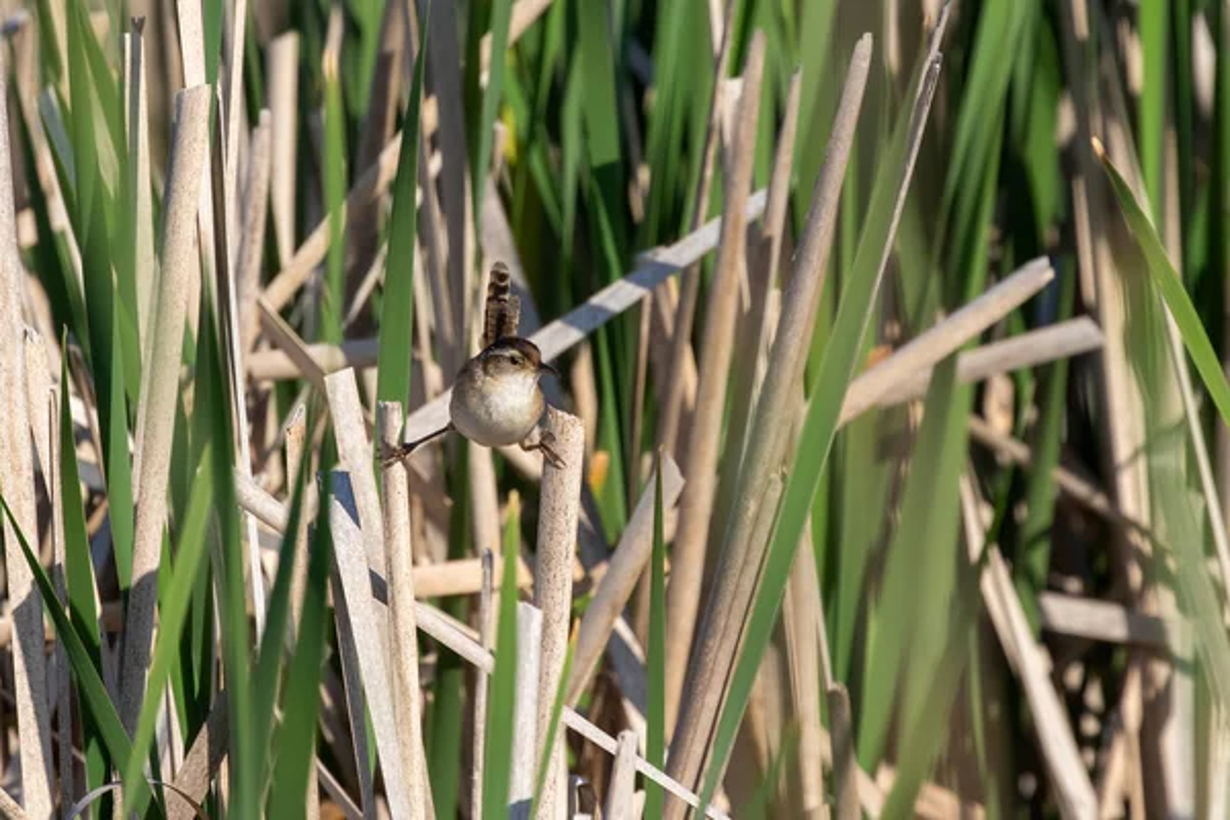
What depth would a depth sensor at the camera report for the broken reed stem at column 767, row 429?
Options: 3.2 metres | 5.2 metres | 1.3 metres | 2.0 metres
1.3 metres

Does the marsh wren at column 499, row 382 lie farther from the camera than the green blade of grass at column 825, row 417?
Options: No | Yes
Yes

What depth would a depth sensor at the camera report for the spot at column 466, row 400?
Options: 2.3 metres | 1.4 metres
1.4 metres

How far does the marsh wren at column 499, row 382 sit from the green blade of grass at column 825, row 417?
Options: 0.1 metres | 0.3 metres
0.3 metres

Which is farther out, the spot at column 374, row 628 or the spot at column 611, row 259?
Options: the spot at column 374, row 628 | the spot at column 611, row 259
the spot at column 611, row 259

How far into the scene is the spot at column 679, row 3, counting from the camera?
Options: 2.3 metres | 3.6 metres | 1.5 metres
1.5 metres

